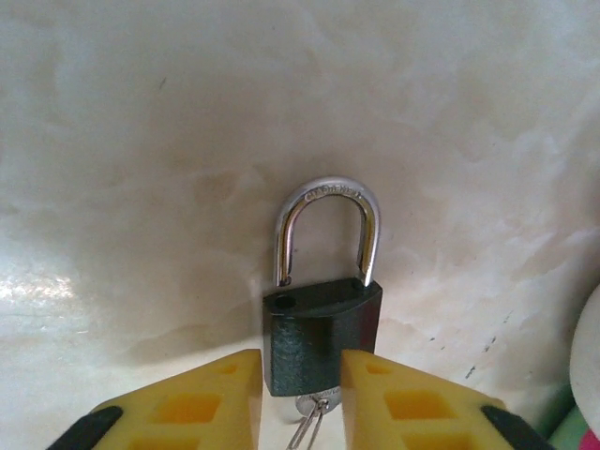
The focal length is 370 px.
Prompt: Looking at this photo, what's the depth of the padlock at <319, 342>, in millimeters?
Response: 95

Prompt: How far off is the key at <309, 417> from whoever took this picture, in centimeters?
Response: 12

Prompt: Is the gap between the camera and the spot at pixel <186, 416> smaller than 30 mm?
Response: nope

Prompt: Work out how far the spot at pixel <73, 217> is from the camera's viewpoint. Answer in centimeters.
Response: 7

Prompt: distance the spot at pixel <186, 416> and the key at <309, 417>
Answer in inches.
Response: 2

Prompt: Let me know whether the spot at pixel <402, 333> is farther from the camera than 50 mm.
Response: yep

